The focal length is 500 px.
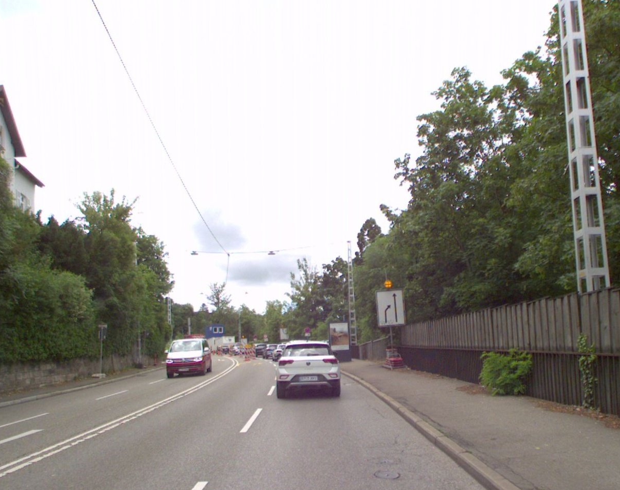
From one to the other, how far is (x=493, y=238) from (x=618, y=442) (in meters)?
12.7

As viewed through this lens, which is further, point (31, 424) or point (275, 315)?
point (275, 315)

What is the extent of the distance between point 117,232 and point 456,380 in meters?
25.5

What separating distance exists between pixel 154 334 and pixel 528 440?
40.2 meters

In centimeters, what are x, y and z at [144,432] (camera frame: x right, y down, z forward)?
(-290, 323, 836)

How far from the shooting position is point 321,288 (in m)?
68.6

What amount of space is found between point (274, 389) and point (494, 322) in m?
7.26

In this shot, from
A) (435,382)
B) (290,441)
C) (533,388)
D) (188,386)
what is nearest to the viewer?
(290,441)

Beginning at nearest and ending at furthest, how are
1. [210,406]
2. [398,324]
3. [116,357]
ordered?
1. [210,406]
2. [398,324]
3. [116,357]

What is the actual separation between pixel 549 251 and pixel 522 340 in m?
2.16

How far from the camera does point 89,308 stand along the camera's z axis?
2679 cm

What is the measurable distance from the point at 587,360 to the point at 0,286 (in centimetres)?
1796

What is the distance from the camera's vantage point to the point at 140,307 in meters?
35.5

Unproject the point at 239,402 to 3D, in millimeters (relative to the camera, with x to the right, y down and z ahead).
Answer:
(-1790, 3955, 12242)

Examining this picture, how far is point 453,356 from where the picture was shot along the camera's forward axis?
594 inches

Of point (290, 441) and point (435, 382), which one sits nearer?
point (290, 441)

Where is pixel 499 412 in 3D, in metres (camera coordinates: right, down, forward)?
(3.20, 2.77, 8.01)

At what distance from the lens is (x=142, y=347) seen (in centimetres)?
3952

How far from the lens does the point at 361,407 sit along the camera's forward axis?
10.7m

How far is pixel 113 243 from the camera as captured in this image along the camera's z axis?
102 ft

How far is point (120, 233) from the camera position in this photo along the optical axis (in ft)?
113

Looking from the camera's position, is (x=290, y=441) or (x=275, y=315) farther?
(x=275, y=315)

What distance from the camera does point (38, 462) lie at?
6.32 metres
